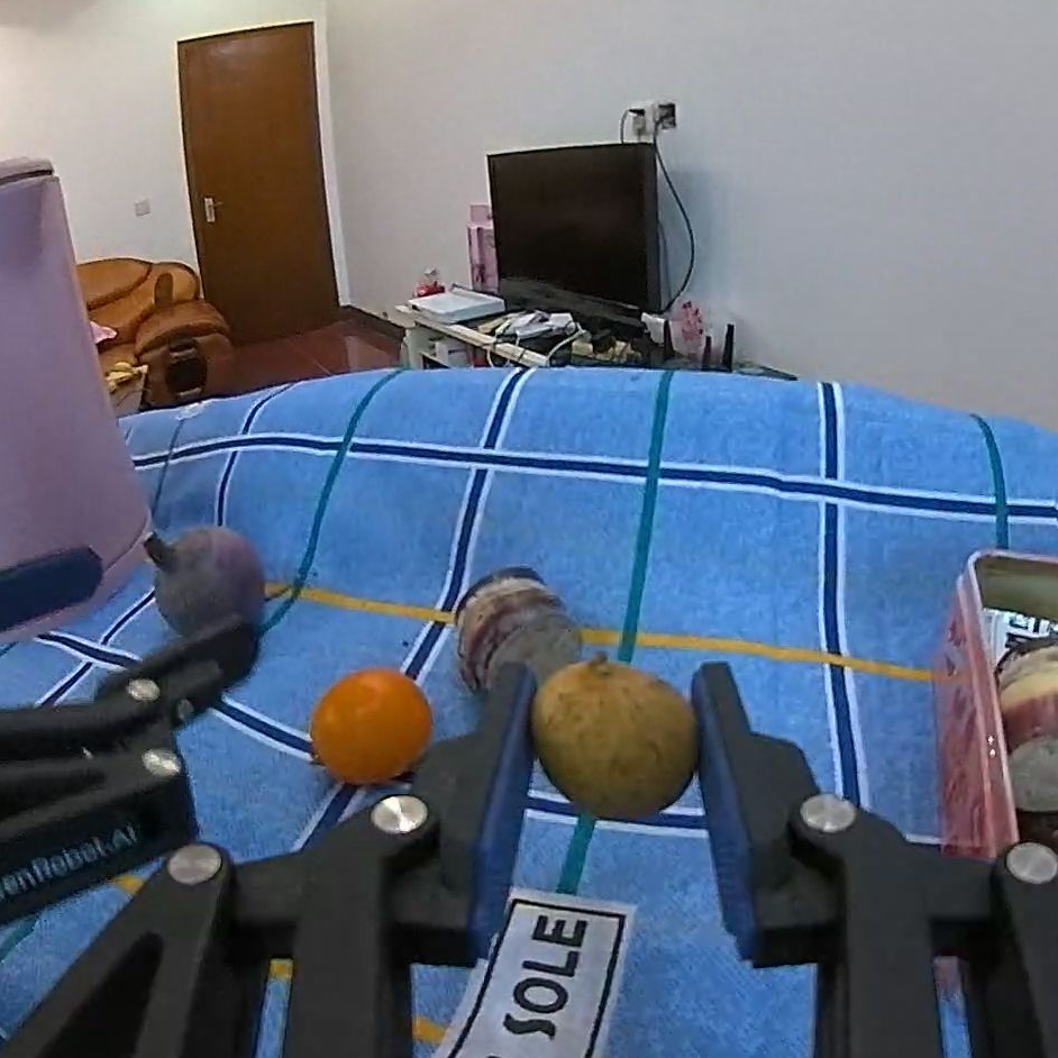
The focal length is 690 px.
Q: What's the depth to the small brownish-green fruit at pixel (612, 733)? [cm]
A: 10.0 cm.
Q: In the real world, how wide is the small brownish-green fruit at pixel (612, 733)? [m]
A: 0.028 m.
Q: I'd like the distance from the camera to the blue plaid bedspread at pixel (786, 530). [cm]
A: 27.9 cm.
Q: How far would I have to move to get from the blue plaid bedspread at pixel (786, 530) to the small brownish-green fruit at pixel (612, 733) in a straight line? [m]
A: 0.196 m.
